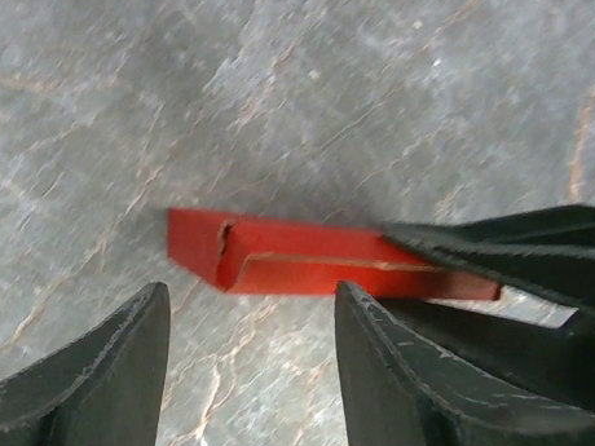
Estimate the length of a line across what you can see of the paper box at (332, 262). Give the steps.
Real span ≈ 2.5 cm
Opposite edges: (328, 295), (337, 227)
Span in pixels = √((337 − 328)² + (295 − 227)²) = 69 px
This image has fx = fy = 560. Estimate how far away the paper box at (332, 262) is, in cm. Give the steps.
Depth = focal length × real span / span in pixels = 560 × 2.5 / 69 = 20.3 cm
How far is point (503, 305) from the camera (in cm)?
34.9
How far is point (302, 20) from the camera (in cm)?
28.4
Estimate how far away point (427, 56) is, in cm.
31.5
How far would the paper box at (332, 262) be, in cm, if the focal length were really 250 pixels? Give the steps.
Depth = focal length × real span / span in pixels = 250 × 2.5 / 69 = 9.1 cm
